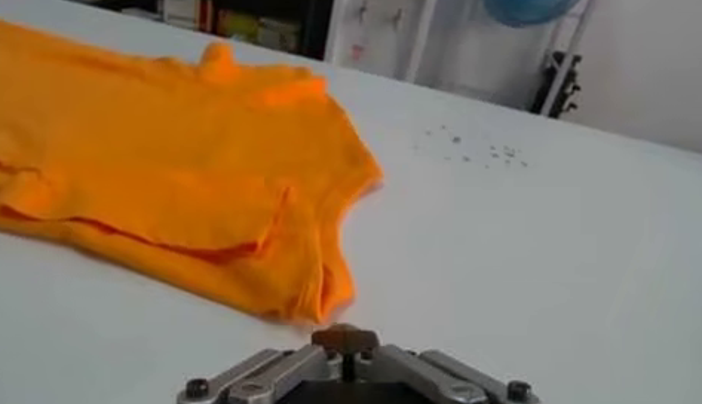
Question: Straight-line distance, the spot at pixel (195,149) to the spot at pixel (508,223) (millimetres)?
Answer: My estimate is 257 millimetres.

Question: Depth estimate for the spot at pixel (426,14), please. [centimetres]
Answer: That's 147.9 centimetres.

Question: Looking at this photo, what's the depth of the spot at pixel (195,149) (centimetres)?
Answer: About 38.7 centimetres from the camera.

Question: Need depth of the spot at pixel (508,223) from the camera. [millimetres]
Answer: The depth is 394 millimetres.

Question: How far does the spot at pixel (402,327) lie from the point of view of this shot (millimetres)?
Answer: About 271 millimetres.

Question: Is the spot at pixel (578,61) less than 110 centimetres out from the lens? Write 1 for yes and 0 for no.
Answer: 0

